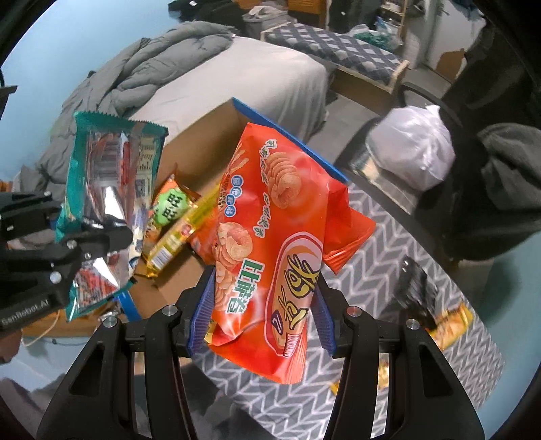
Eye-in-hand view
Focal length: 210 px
| camera range to the surface at [244, 194] (cm) | 11.4 |
| farther from camera (the surface at [395, 182] vs the surface at [321, 362]) | surface at [395, 182] |
| camera range to the surface at [352, 100] (cm) | 127.3 |
| the surface at [244, 194] / the surface at [336, 126] distance (cm) | 134.3 |
| depth of the surface at [145, 202] (cm) | 16.4 |
| distance from camera to the surface at [279, 308] (cm) | 9.7 |
